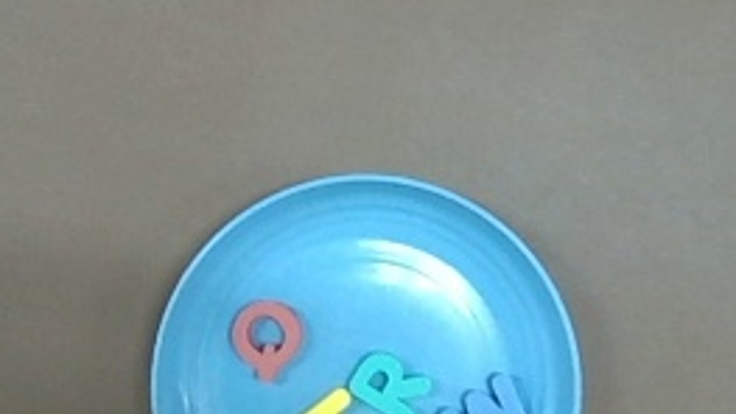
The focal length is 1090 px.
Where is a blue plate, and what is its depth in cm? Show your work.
Position in the image: (365, 370)
Endpoints: (152, 390), (580, 390)
Apparent size = 580 - 152 = 428 px
Real size ~ 19.6 cm
Depth = focal length * real size / apparent size = 1090 * 19.6 / 428 = 49.9 cm
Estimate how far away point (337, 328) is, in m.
0.51
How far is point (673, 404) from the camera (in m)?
0.51
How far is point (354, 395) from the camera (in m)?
0.51
